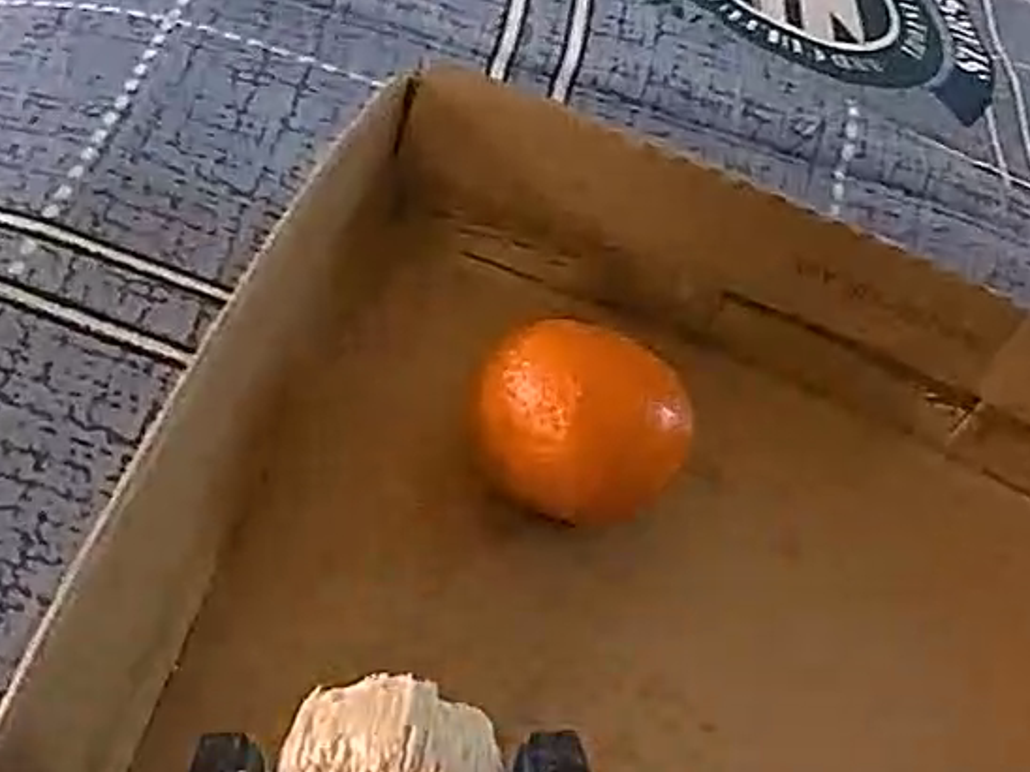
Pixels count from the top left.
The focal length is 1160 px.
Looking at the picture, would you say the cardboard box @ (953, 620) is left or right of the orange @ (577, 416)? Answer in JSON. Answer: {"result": "right"}
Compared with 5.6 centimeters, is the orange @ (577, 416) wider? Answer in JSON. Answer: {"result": false}
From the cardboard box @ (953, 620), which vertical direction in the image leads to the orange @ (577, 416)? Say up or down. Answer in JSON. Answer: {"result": "up"}
